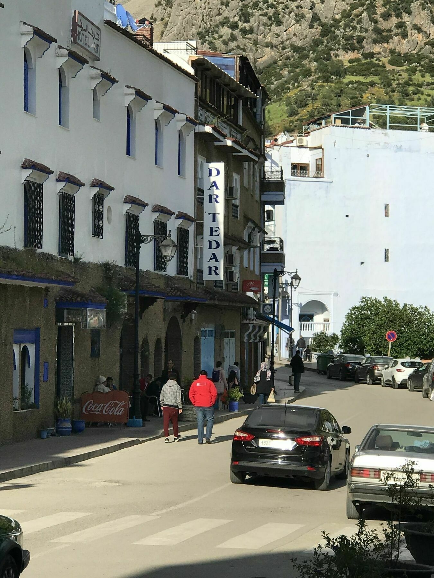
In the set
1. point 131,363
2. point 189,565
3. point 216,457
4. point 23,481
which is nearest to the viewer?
point 189,565

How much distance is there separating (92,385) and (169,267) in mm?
8926

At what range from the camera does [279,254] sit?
55.7m

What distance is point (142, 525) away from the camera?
12.9 meters

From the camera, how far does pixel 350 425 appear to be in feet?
97.1

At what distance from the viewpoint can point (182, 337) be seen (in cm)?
3731

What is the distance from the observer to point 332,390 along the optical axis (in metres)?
50.9

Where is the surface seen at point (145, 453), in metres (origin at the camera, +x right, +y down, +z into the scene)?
(-1.58, 3.64, 21.98)

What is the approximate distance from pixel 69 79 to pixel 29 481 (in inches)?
512

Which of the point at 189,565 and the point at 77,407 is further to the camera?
the point at 77,407

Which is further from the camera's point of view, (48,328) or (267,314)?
(267,314)

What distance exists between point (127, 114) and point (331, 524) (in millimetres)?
20522

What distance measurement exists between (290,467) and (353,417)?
16246 mm

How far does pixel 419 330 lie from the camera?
7031 centimetres

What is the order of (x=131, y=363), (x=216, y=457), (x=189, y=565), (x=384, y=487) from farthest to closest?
(x=131, y=363), (x=216, y=457), (x=384, y=487), (x=189, y=565)

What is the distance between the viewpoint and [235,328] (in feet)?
155

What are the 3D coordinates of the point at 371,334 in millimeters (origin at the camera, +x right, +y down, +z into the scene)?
(11321, 3327, 73000)

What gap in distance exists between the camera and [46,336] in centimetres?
2455

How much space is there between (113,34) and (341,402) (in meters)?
17.9

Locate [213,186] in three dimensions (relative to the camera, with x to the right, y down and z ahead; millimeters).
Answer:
(-128, -3888, 37781)

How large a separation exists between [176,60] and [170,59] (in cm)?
154

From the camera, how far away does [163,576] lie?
9.71 meters

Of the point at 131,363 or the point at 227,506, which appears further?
the point at 131,363
